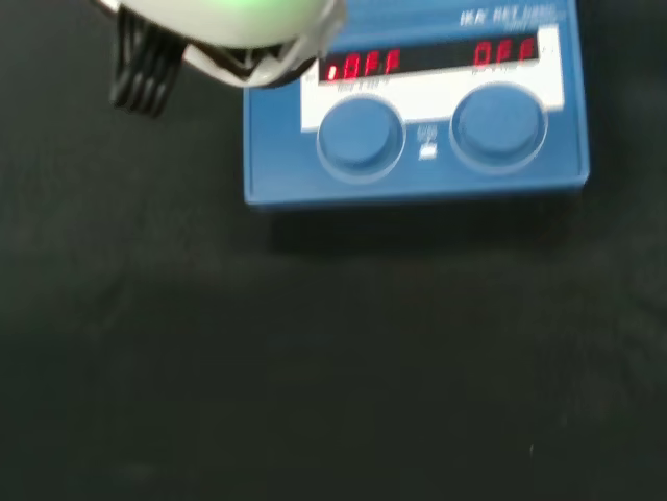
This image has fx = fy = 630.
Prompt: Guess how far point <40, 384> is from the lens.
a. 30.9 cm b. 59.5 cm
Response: a. 30.9 cm

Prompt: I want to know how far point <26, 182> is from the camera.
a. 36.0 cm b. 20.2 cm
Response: a. 36.0 cm

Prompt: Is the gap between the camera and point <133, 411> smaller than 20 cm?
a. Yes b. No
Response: b. No

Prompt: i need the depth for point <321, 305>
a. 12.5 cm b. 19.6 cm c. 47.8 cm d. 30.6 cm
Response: d. 30.6 cm

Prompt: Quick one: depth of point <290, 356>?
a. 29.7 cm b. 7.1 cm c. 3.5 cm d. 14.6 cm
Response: a. 29.7 cm

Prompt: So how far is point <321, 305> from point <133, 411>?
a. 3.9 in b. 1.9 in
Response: a. 3.9 in

